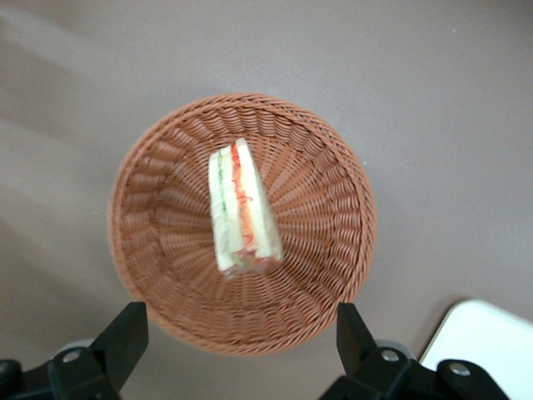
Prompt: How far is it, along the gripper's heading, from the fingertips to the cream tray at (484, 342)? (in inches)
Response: 9.3

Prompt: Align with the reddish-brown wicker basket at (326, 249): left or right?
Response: right

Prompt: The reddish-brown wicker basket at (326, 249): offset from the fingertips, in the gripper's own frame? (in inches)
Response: 3.3 right, 1.7 down, 9.1 forward

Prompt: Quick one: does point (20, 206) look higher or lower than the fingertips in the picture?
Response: Higher.

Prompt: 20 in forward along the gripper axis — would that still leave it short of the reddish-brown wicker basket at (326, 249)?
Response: No.

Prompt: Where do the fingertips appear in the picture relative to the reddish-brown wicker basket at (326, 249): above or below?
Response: Below.

